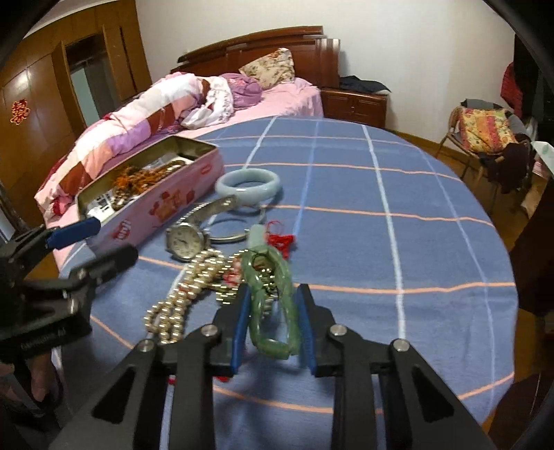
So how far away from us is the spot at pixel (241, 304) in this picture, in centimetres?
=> 9.4 centimetres
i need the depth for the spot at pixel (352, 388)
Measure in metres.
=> 0.046 metres
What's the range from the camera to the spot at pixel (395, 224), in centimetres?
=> 18.2 centimetres
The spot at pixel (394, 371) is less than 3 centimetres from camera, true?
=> No
